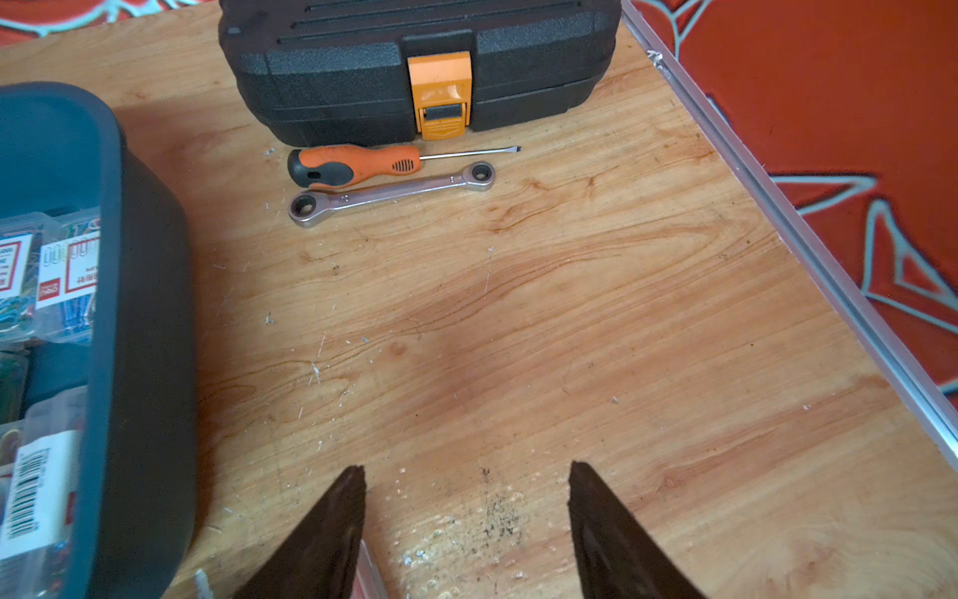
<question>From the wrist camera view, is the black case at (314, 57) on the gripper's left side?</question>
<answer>yes</answer>
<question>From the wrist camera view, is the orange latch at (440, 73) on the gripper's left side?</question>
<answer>yes</answer>
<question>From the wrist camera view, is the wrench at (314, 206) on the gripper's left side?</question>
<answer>yes</answer>
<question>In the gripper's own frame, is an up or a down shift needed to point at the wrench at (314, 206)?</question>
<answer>In the gripper's own frame, pointing straight at the wrench at (314, 206) requires the gripper to move up.</answer>
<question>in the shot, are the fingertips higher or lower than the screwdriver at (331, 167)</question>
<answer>The fingertips are lower in the shot.</answer>
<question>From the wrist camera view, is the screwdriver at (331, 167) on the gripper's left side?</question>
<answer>yes</answer>
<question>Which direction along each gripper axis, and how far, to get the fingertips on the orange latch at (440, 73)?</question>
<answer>The gripper should go 1.9 cm left, 10.7 cm up and 16.7 cm forward.</answer>
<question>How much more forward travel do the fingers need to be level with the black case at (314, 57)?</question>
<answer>15.6 cm along the approach axis.</answer>
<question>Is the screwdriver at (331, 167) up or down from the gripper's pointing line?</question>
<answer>To aim directly at the screwdriver at (331, 167), the end effector must shift, in its own frame, up.</answer>
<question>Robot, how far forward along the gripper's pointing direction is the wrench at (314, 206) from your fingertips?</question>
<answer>About 15.9 cm, forward only.</answer>
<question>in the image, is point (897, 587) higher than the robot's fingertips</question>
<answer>No.</answer>
